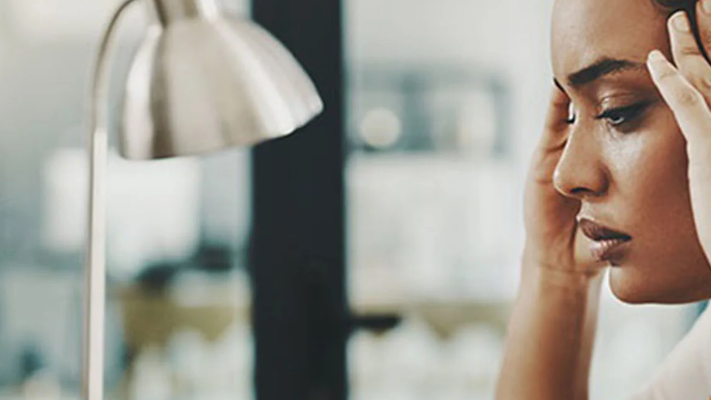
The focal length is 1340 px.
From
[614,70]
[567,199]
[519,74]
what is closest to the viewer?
[614,70]

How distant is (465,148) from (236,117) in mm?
1049

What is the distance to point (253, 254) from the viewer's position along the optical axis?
2207 mm

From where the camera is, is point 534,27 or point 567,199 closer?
point 567,199

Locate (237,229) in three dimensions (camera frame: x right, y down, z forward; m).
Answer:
(-0.19, 0.05, 2.21)

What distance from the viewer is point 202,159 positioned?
2.21 metres

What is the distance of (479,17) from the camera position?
2190 mm

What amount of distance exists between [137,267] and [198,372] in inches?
8.1

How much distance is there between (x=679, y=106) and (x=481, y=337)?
1.20 m

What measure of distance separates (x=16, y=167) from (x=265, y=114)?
3.57 ft

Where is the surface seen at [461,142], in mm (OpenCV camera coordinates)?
(175, -95, 2206)

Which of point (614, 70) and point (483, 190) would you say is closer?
point (614, 70)

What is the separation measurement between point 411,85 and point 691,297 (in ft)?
3.44

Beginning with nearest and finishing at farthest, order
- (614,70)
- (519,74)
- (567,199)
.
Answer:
(614,70) → (567,199) → (519,74)

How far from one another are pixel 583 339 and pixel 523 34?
88 cm

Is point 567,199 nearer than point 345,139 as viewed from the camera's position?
Yes

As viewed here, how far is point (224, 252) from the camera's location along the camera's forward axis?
222cm

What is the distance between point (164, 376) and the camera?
2.24 metres

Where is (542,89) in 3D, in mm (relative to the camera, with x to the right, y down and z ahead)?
(300, -178, 2140)

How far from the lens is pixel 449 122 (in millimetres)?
2195

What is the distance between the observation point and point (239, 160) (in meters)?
2.21

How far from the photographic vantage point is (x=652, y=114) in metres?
1.17

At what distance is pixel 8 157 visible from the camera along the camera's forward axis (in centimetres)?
219
